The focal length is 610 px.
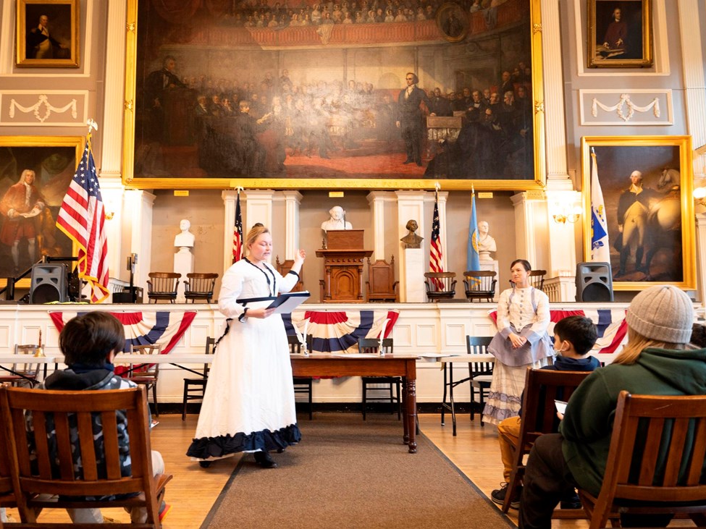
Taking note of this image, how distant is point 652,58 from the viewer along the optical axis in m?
12.9

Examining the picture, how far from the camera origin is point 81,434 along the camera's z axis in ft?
6.53

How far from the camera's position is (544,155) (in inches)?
482

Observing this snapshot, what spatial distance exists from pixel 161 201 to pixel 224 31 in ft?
12.2

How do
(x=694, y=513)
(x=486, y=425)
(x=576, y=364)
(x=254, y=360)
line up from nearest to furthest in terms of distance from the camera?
1. (x=694, y=513)
2. (x=576, y=364)
3. (x=254, y=360)
4. (x=486, y=425)

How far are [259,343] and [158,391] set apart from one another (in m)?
3.95

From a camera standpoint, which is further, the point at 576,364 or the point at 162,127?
the point at 162,127

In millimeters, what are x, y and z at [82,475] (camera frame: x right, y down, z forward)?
(-949, 740, 2102)

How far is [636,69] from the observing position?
508 inches

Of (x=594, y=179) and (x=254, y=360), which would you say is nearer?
(x=254, y=360)

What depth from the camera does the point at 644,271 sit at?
11941 millimetres

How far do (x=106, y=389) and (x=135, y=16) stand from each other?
39.1 ft

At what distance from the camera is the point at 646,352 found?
207 cm

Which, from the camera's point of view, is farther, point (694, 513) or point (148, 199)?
point (148, 199)

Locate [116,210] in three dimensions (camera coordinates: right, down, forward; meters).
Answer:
(-4.59, -1.06, 11.70)

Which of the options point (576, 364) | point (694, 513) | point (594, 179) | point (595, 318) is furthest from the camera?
point (594, 179)

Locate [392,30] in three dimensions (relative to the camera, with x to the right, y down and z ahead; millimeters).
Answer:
(794, -4817, 12611)

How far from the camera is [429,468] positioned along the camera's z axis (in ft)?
14.2

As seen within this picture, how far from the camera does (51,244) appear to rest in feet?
38.4

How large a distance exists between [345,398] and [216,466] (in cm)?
348

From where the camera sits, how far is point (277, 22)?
41.2 ft

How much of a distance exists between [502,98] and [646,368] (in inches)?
439

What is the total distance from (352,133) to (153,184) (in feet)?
13.3
